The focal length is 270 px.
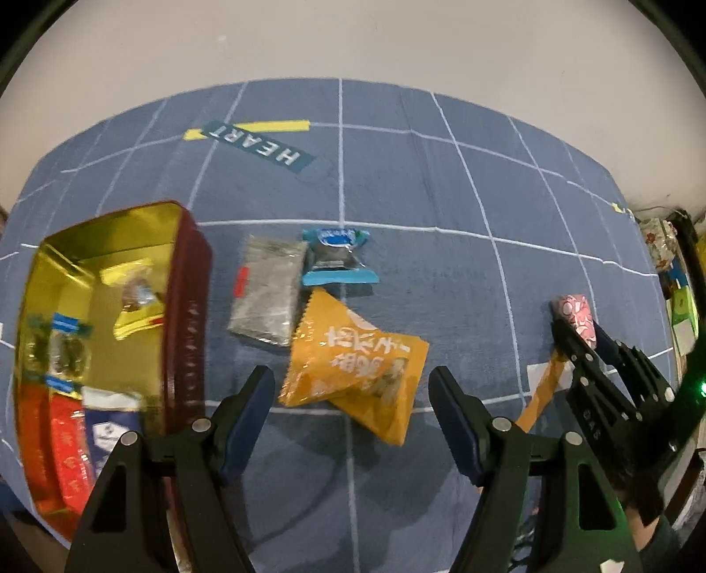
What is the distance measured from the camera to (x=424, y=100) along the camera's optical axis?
0.878 ft

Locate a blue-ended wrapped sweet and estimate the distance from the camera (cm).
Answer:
[338, 258], 14.9 cm

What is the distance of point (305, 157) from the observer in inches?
8.18

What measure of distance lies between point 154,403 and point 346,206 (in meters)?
0.192

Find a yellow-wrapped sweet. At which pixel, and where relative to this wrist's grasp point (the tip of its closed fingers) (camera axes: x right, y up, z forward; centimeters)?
(135, 304), offset (-13.3, 3.2, -0.2)

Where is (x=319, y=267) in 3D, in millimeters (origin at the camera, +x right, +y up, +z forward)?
(-17, 17, 145)

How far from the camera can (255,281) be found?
0.138 meters

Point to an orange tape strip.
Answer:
(541,392)

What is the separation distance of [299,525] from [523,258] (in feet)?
0.839

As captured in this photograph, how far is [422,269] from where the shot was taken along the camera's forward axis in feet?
0.594

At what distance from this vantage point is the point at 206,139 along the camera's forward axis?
21.0 centimetres

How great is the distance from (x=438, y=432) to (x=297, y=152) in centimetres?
24.0

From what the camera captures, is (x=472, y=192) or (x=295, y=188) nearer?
(x=295, y=188)

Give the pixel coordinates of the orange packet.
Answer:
(353,375)

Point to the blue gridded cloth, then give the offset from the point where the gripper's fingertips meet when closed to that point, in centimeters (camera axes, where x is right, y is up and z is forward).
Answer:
[441,265], offset (6.4, 5.9, 5.4)

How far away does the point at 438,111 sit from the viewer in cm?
26.2

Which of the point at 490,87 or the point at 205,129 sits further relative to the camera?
the point at 490,87

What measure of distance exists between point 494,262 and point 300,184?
164mm

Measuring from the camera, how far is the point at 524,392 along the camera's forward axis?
0.517ft

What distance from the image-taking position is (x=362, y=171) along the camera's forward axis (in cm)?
20.8

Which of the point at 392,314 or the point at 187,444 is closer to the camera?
the point at 187,444

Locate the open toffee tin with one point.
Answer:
[188,318]

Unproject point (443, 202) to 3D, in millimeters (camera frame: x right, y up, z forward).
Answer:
(75, 81, 206)
